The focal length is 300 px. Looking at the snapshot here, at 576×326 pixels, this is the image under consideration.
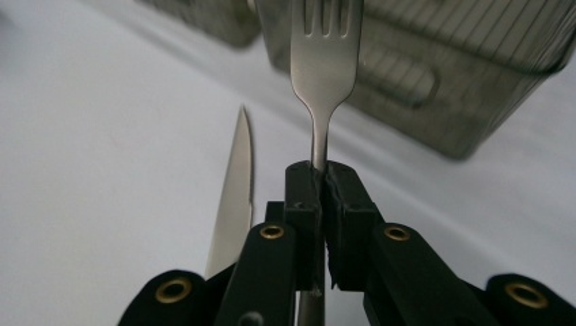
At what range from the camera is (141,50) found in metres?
0.248

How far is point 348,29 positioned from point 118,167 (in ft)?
0.587

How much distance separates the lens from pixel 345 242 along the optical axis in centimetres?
7.6

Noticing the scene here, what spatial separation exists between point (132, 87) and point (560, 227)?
0.288 metres

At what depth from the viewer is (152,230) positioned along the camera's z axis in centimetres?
17.9

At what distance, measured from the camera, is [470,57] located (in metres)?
0.116

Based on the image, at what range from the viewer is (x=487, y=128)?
0.140 metres

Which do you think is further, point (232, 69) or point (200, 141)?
point (232, 69)

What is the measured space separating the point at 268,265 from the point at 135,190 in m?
0.163

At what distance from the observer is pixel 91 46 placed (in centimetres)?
26.0

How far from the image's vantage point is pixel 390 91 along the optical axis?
159 millimetres

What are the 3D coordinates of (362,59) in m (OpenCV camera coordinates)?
(0.039, -0.054, 0.153)

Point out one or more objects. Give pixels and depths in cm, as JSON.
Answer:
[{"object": "metal fork", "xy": [325, 61], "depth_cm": 9.8}, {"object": "table knife", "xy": [234, 197], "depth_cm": 17.9}]

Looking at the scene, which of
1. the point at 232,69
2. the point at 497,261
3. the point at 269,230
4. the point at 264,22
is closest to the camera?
the point at 269,230

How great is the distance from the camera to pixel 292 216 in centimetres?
7.8

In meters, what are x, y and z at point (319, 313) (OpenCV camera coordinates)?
(0.010, 0.044, 0.087)

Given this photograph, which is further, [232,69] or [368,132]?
[232,69]

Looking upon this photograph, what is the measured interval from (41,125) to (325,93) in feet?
0.794
